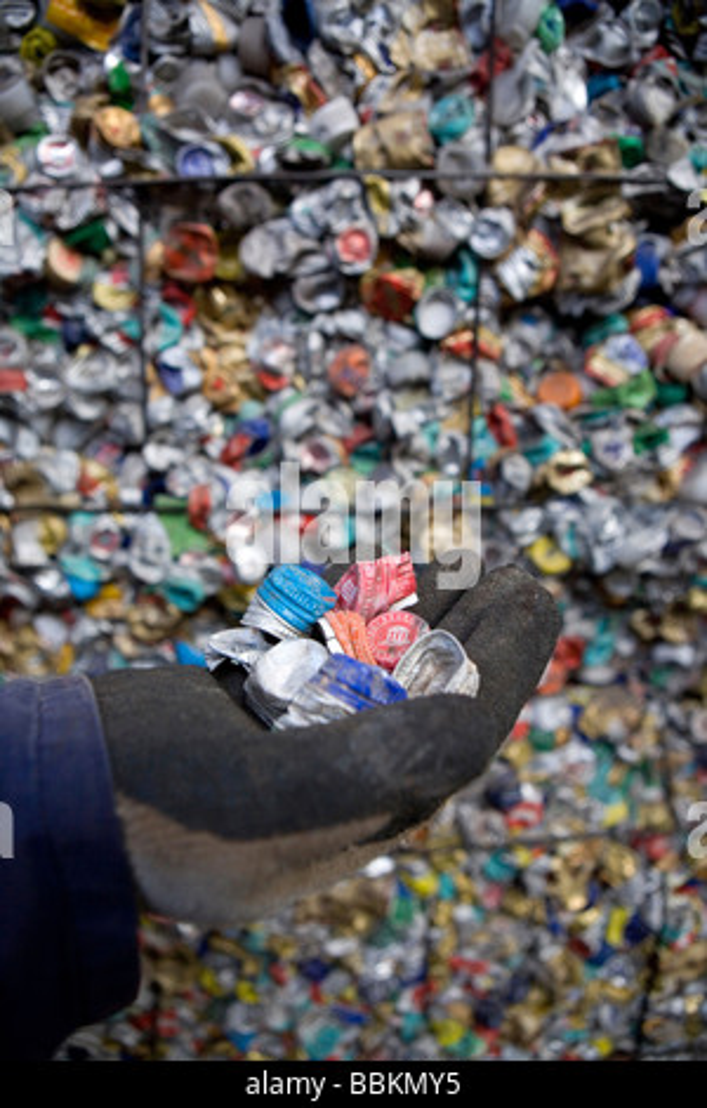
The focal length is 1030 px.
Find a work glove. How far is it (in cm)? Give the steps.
Position in the image: (319, 776)
Opposite edges: (126, 842), (550, 654)
Size in the image = sqrt((550 - 126)^2 + (842 - 654)^2) = 464 px
True size ≈ 18.0 cm
Distance = focal length * true size / size in the image = 1030 * 18.0 / 464 = 40.0 cm
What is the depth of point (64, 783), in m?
0.388
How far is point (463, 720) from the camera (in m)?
0.408
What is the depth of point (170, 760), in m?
0.402
